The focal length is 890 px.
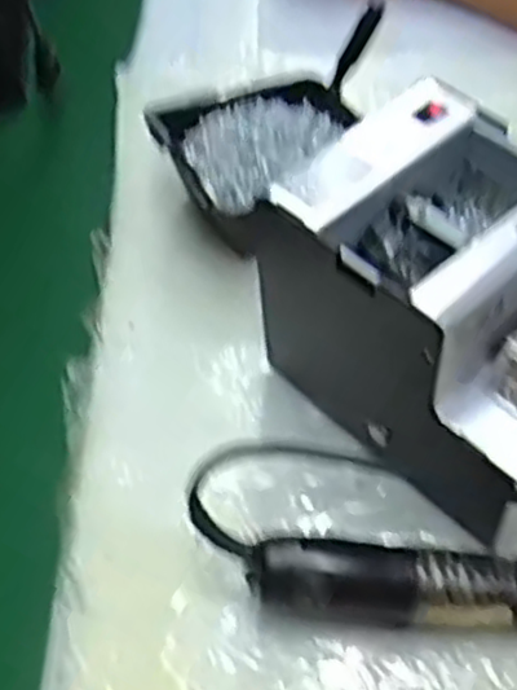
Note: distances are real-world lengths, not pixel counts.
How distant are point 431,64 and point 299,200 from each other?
343mm

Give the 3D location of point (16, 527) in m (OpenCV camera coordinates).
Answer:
(-0.207, 0.158, 0.762)

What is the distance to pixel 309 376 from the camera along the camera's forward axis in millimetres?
529

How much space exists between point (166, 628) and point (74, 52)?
0.601 meters

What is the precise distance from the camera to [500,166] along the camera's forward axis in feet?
1.579

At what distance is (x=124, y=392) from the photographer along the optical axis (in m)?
0.570

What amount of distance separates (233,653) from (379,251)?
22.9 centimetres

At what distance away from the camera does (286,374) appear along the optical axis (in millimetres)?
544

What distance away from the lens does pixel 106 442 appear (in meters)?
0.550

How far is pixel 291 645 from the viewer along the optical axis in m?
0.439

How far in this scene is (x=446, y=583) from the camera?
41.7 cm

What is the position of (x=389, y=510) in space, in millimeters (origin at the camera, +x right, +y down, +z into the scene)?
(73, 93, 483)

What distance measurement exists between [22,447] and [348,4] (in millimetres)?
478

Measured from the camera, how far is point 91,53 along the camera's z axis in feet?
2.989

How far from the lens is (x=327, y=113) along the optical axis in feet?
2.168

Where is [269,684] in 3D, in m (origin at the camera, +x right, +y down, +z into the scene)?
(0.005, 0.170, 0.428)
